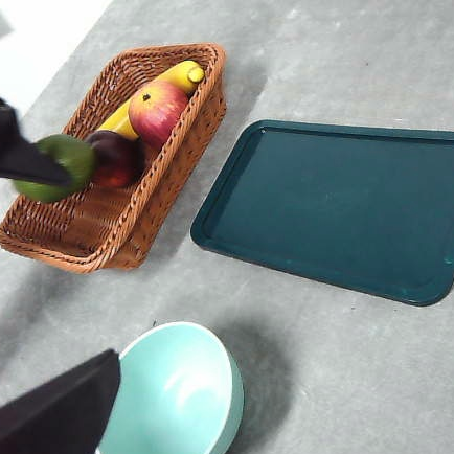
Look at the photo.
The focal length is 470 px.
**Question:** Relative to the hand, does the dark teal tray at [347, 209] fall on the left or right?
**Answer:** Right.

**Question:** Would a 20 centimetres advance of the TCP along its approach vector fall short of the avocado at [77, 160]? (Y/N)
**Answer:** Y.

**Question:** Suppose you drive the end effector forward by 10 centimetres. Would you still come up short of the dark teal tray at [347, 209]? (Y/N)
**Answer:** Y.

**Question:** In the photo, does the avocado at [77, 160] appear to the left of the hand? (Y/N)
**Answer:** Y.

